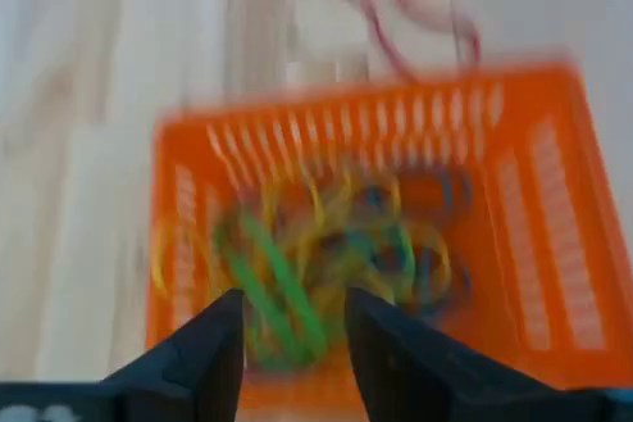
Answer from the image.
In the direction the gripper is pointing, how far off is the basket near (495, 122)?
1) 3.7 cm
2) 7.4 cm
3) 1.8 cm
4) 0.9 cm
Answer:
2
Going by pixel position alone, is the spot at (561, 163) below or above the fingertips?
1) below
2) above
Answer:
2
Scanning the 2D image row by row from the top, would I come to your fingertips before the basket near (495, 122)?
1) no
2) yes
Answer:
1
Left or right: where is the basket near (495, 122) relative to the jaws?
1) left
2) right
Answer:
2
